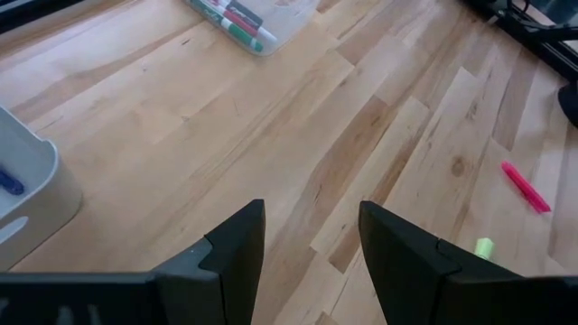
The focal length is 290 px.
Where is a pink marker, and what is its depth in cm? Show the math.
Location: (535, 199)
Edges: (502, 162), (545, 211)
Size in pixels = √((545 − 502)² + (211 − 162)²) = 65 px
True size ≈ 8.9 cm
Depth = focal length × true size ÷ size in pixels = 290 × 8.9 ÷ 65 = 39.7 cm
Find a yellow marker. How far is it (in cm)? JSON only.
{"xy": [484, 245], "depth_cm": 34.0}
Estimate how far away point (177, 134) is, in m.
0.30
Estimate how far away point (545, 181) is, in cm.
44.4
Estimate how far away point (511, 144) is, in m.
0.46
